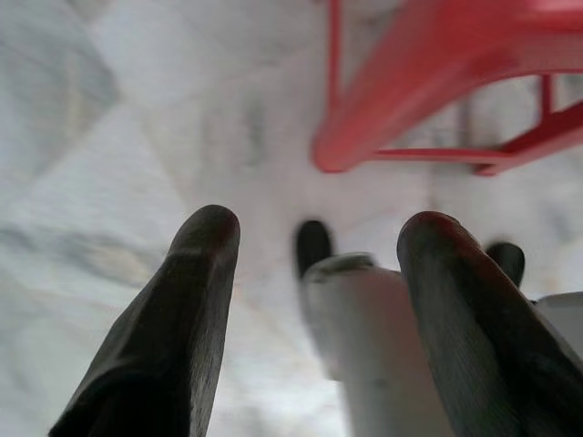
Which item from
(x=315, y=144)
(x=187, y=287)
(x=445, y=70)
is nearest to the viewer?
(x=187, y=287)

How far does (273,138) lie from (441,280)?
58.5 cm

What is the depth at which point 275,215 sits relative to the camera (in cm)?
64.4

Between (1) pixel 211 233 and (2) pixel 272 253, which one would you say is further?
(2) pixel 272 253

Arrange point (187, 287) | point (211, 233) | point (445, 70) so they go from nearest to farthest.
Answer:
point (187, 287)
point (211, 233)
point (445, 70)

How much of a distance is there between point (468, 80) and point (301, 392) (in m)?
0.585

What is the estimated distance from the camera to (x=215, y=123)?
63.5 cm

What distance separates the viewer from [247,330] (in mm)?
649

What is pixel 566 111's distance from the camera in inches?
17.65

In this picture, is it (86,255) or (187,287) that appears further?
(86,255)

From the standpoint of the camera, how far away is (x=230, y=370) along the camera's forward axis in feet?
2.136

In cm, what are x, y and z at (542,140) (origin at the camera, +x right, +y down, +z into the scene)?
(32.0, -10.1, 47.4)

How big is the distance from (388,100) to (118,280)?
0.544 meters

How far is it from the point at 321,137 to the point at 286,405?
46.8cm

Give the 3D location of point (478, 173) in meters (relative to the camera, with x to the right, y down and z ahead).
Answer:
(0.327, -0.080, 0.655)

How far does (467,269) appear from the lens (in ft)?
0.239

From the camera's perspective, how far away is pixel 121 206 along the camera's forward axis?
2.086ft

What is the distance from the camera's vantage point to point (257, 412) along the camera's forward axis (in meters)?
0.658

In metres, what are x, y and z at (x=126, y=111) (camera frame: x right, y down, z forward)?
(-0.285, -0.183, 0.630)

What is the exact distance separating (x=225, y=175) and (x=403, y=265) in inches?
22.15

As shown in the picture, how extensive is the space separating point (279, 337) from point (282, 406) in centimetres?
12.6

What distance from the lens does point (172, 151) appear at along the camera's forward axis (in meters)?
0.634

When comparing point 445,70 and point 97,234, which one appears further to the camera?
point 97,234
